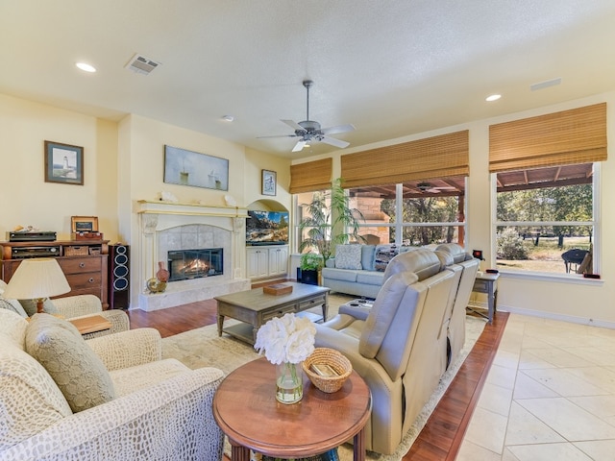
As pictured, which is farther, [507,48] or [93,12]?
[507,48]

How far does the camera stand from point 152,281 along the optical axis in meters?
4.45

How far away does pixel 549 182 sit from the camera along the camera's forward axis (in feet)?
13.6

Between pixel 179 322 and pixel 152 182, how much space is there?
2324 mm

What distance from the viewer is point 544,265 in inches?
164

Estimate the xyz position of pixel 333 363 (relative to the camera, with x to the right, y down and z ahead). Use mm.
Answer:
(123, 622, 1338)

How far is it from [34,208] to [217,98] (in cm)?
301

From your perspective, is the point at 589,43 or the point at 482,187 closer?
the point at 589,43

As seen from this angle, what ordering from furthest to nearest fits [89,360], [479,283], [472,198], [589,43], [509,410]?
1. [472,198]
2. [479,283]
3. [589,43]
4. [509,410]
5. [89,360]

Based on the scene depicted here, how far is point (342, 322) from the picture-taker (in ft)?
7.94

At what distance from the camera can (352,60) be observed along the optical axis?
292 centimetres

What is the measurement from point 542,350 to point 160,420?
3.62m

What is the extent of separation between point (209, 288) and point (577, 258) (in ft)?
18.4

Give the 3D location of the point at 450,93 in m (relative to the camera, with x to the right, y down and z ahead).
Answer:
(1.81, -1.74, 3.64)

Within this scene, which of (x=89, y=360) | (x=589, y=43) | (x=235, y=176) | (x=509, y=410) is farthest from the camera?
(x=235, y=176)

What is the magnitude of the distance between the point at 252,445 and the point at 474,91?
4.26 metres

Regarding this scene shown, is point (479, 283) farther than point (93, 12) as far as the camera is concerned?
Yes

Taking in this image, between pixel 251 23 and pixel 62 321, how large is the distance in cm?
251

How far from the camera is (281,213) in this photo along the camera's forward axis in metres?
7.00

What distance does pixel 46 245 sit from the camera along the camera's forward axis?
373 cm

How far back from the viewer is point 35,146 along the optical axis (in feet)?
13.2

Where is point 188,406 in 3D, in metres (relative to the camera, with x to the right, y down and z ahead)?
(-0.45, 0.68, 1.10)

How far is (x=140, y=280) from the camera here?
446cm
